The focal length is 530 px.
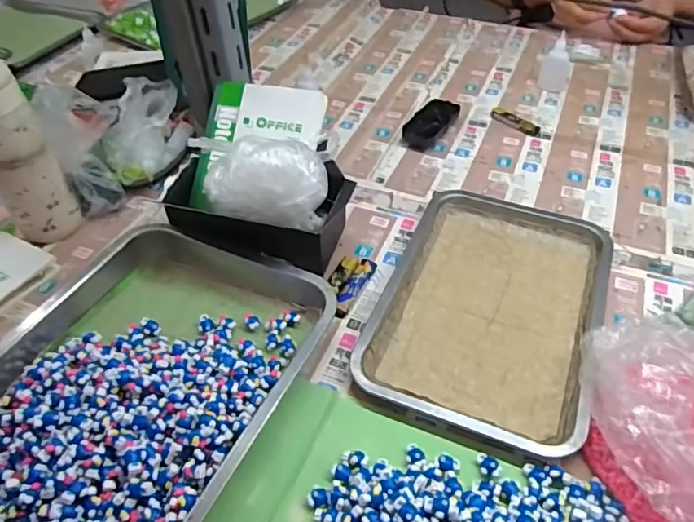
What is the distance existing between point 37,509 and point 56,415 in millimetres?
78

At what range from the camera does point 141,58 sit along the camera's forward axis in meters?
0.949

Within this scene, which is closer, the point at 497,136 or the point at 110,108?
the point at 110,108

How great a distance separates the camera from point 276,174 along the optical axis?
52.9 centimetres

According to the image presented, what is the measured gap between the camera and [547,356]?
51.8 cm

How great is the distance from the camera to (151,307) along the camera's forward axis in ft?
1.934

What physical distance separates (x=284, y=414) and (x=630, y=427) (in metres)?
0.277

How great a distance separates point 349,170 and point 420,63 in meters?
0.364

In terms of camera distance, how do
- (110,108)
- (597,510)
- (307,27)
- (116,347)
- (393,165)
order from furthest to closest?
(307,27) → (393,165) → (110,108) → (116,347) → (597,510)

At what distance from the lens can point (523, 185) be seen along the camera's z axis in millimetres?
716

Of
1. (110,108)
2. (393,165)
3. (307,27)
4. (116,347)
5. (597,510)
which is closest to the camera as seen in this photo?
(597,510)

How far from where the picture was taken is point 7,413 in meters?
0.473

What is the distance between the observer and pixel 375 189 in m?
0.716

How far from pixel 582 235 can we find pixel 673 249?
103 millimetres

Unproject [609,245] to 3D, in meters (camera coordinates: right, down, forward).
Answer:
(0.295, -0.018, 0.597)

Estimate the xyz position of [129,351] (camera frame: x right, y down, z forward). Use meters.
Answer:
(-0.214, 0.088, 0.522)

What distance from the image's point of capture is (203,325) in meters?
0.547

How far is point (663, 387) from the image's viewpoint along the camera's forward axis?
386 millimetres

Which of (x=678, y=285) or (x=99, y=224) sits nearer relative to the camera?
(x=678, y=285)

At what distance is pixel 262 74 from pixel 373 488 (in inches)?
28.97

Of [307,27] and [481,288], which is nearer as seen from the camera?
[481,288]

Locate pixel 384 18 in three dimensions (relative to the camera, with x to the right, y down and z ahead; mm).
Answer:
(81, -517, 1137)

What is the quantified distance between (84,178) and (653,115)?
0.823m
